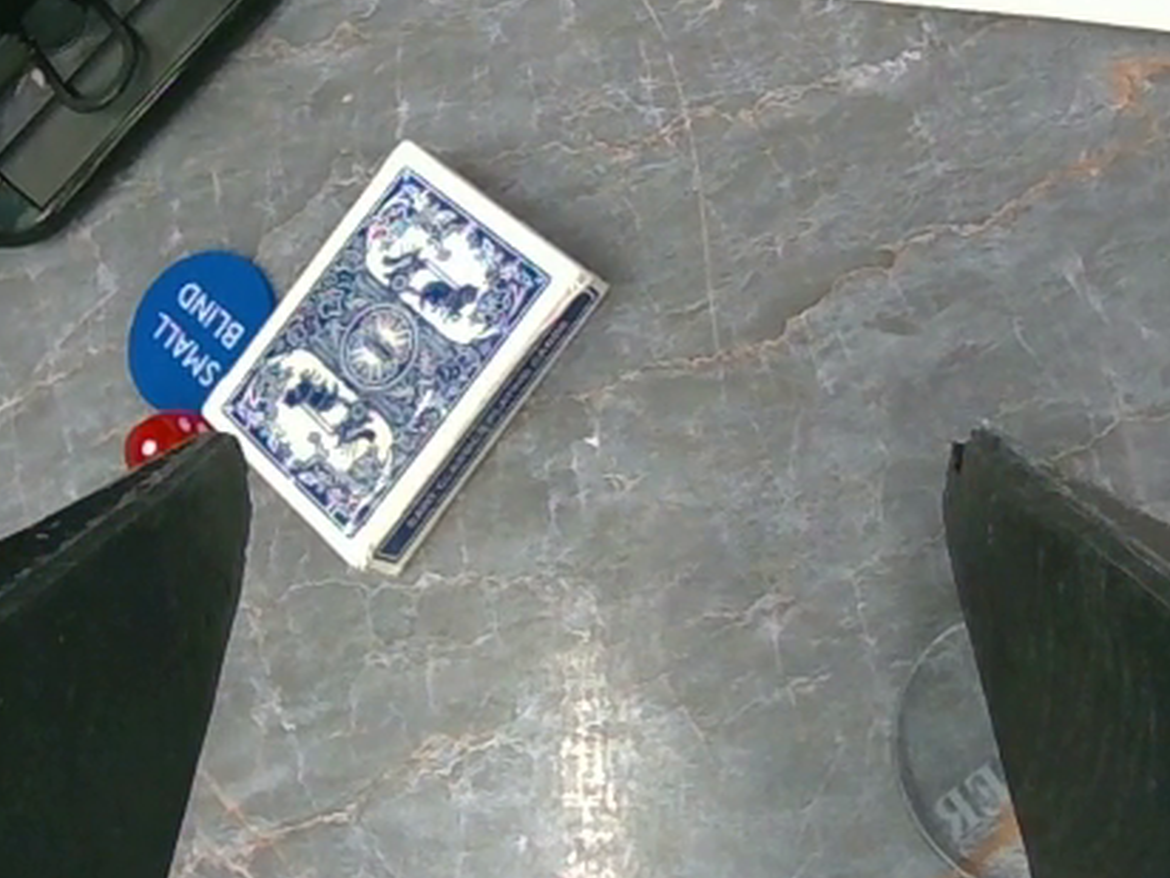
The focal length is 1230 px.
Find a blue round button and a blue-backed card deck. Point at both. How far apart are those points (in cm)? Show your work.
Blue round button: at (208, 299), depth ≈ 34.6 cm
Blue-backed card deck: at (433, 311), depth ≈ 30.2 cm
Gap in the image plane ≈ 7.0 cm
Depth gap = 34.6 − 30.2 = 4.4 cm
Total distance = √(gap in the image plane² + depth gap²) = √(7.0² + 4.4²) = 8.3 cm
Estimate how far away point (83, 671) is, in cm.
10.1
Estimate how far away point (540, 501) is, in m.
0.300
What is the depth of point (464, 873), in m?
0.282
